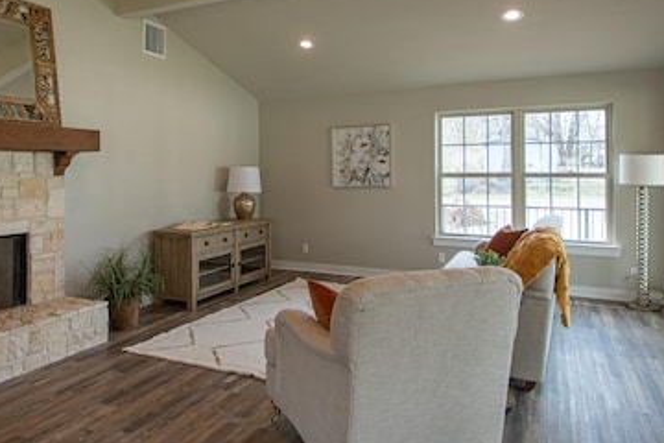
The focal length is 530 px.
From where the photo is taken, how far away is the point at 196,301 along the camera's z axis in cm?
512

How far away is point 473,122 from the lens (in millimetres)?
6158

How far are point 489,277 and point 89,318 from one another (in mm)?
3011

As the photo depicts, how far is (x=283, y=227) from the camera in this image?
7.07 meters

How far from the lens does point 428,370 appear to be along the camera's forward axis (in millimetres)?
2271

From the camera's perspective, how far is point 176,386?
336 centimetres

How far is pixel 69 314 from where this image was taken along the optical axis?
3767mm

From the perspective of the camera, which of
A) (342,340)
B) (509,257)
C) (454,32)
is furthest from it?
(454,32)

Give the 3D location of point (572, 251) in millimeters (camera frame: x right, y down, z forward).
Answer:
(2447, 275, 5758)

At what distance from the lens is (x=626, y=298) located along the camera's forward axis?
5.59m

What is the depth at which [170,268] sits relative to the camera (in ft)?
17.0

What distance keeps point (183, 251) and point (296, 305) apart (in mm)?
1220

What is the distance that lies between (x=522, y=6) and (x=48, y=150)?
4.00 metres

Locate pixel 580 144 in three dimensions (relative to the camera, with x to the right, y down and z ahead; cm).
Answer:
(259, -84, 576)

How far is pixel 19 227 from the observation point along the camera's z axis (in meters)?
3.76

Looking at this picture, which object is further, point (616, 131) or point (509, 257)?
point (616, 131)

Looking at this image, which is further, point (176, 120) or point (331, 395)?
point (176, 120)

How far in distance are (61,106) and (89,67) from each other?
48 cm

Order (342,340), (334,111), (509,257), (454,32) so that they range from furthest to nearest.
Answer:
(334,111), (454,32), (509,257), (342,340)

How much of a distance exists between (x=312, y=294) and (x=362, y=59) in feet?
12.3

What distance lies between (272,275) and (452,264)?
129 inches

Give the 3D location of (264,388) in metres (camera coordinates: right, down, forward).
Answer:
(-0.43, 1.01, 3.38)

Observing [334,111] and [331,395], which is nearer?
[331,395]
